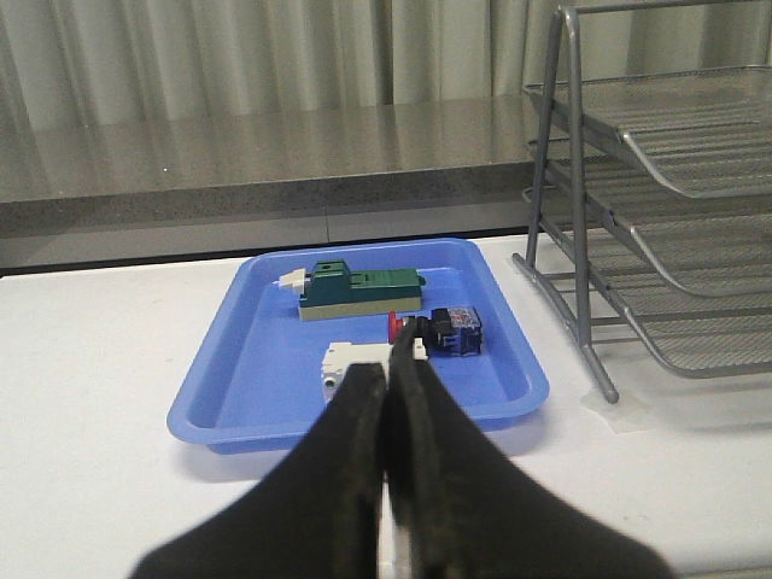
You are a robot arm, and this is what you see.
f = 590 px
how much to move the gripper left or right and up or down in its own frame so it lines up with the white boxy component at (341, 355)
left by 1.1 inches, then down by 5.7 inches
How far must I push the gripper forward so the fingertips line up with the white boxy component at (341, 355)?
approx. 11.5 inches
